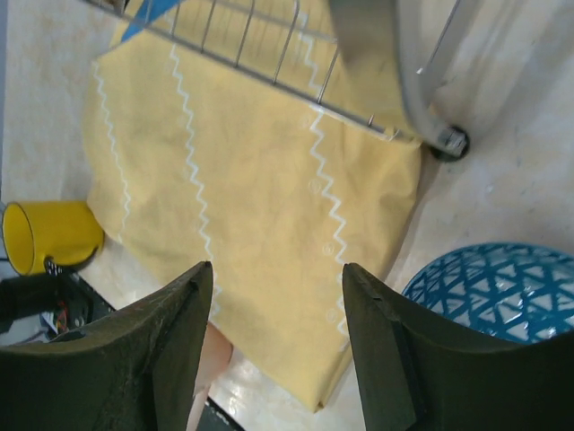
Question: Taking depth into account, what's the distance between the spot at pixel (105, 257) and the spot at pixel (458, 218) in millimeters?
Answer: ~429 millimeters.

Question: Work out how far the blue bowl is from the camera's viewpoint. (in millimeters)
Answer: ~205 millimeters.

Question: How far off is the spot at pixel (389, 220) from the spot at pixel (453, 197) in millimeters?
Answer: ~43 millimeters.

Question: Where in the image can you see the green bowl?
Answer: Green bowl not found.

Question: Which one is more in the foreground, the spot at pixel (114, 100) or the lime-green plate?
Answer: Not in view.

